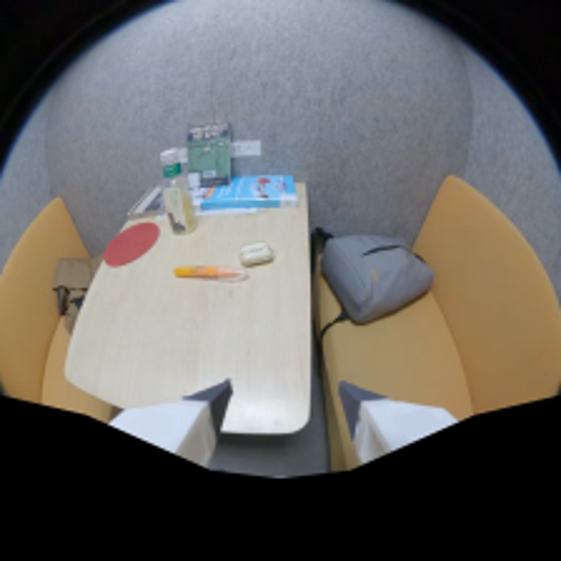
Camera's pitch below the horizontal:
47°
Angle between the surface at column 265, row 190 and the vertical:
88°
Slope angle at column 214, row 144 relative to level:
74°
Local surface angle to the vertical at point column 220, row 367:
90°
